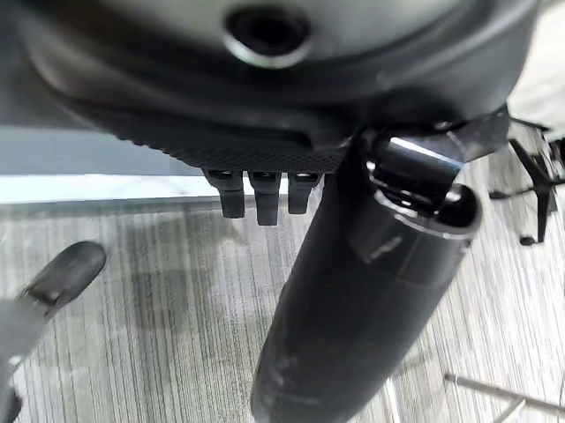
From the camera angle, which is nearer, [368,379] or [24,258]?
[368,379]

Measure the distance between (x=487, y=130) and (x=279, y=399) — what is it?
0.307ft

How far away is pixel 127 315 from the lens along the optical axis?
1.673ft

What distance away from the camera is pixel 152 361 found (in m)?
0.521

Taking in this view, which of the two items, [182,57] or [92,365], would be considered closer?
[182,57]

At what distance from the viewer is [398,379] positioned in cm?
78.1

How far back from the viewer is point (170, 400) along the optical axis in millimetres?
527

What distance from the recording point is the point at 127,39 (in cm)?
4.4

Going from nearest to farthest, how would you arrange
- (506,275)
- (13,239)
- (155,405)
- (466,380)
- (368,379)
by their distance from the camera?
(368,379) → (13,239) → (155,405) → (466,380) → (506,275)

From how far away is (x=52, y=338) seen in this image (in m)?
0.458

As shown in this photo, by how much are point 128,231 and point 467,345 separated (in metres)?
1.077

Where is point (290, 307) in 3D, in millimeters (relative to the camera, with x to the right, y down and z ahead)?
(-1, 24, 77)

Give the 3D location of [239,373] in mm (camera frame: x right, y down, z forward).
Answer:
(-120, 330, 586)

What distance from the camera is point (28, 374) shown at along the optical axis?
43.8 centimetres

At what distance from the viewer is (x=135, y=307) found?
517mm

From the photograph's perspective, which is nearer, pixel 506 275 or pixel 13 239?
pixel 13 239

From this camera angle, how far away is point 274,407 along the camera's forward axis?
0.087 metres

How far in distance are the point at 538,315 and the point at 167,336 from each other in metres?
1.437

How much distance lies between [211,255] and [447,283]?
0.572m

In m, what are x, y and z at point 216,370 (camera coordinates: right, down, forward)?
(-0.165, 0.315, 0.568)

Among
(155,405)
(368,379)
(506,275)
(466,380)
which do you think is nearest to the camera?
(368,379)

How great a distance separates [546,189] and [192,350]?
145.0 centimetres

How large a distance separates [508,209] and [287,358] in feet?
4.751
